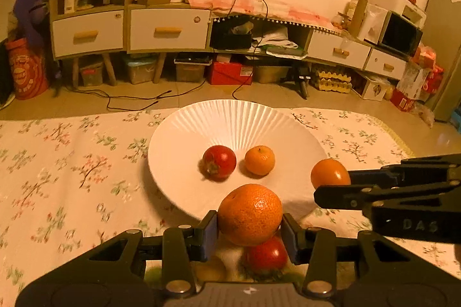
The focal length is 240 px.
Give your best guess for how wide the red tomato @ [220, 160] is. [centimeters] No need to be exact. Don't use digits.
four centimetres

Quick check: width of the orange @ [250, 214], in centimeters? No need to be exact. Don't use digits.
four centimetres

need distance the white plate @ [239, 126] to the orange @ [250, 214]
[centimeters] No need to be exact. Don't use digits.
twenty-two centimetres

